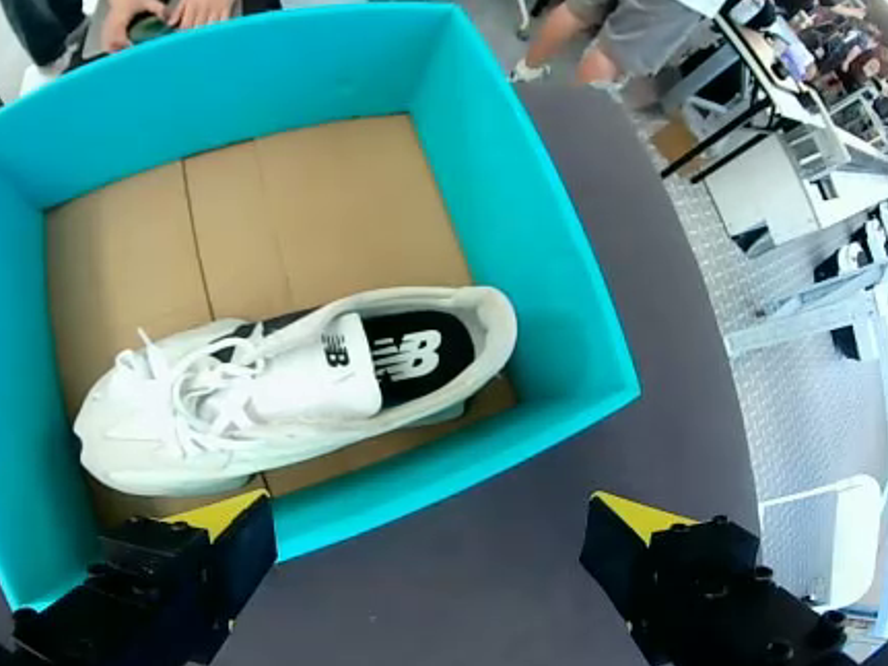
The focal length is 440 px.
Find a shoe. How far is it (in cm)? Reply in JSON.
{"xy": [229, 401], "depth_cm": 20.7}
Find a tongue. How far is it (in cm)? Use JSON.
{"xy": [322, 380], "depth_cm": 21.1}
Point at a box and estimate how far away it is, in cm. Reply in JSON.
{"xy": [188, 93], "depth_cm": 23.4}
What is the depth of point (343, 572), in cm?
29.1
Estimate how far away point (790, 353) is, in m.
1.747
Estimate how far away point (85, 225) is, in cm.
26.7
